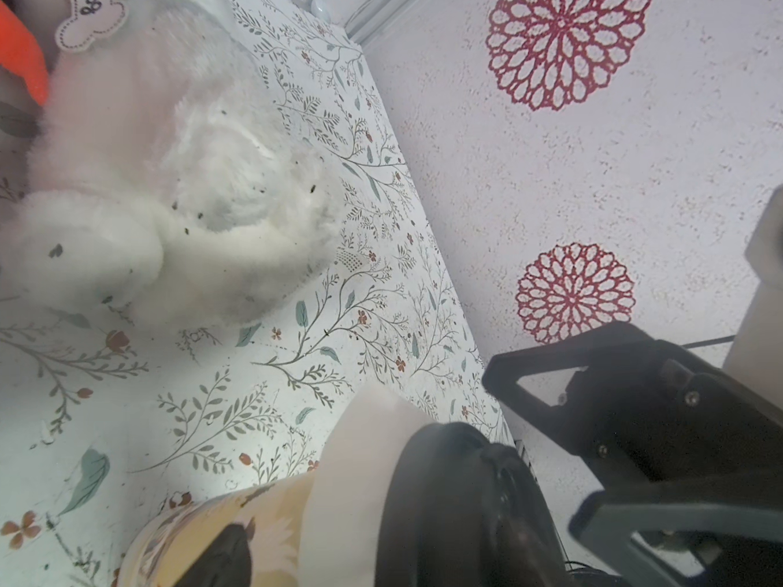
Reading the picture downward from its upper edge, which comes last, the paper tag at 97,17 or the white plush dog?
The white plush dog
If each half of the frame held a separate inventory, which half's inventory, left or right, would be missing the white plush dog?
Right
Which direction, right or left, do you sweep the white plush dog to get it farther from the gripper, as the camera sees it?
Left
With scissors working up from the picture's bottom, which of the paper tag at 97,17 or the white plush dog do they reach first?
The white plush dog
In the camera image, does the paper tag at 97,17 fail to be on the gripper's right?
Yes
